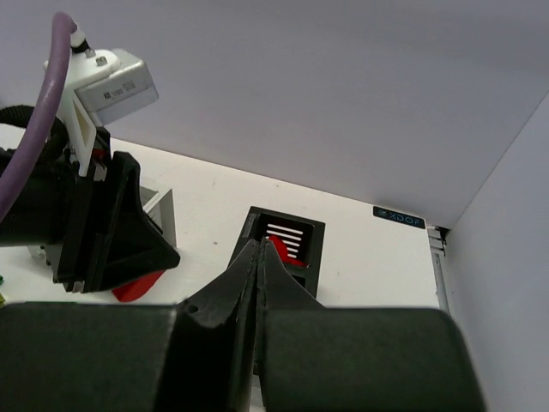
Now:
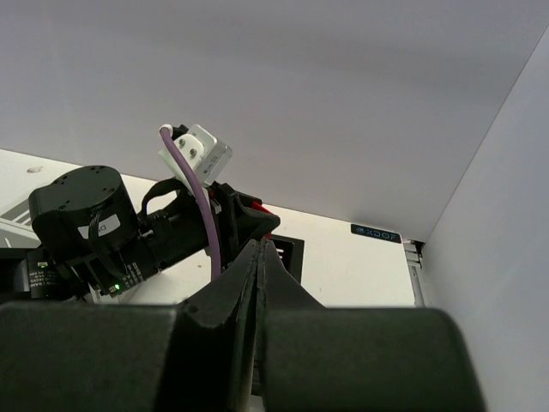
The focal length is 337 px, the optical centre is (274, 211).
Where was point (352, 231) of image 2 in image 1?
[375, 214]
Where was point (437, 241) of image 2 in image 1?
[463, 230]
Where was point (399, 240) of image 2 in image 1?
[423, 226]
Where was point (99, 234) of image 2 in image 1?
moved
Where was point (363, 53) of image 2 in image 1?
[400, 22]
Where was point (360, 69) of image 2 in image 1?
[396, 41]
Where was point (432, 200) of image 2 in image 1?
[463, 186]
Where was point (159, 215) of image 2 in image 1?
moved
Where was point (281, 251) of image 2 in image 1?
[301, 234]
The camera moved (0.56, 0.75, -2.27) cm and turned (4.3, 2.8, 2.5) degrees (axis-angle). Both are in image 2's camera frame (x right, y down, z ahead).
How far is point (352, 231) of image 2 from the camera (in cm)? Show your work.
In image 1: (375, 214)
Lens distortion: small
Corrected for the turn = (375, 214) rotated by (-4.3, -2.8, -2.5) degrees = (358, 235)
Shift in x = 358 - 352 = 6 px, too small to triangulate
Depth ≈ 72.7 cm
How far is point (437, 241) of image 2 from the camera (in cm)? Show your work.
In image 1: (463, 230)
Lens distortion: small
Corrected for the turn = (463, 230) rotated by (-4.3, -2.8, -2.5) degrees = (444, 247)
Shift in x = 444 - 437 = 7 px, too small to triangulate
Depth ≈ 69.4 cm
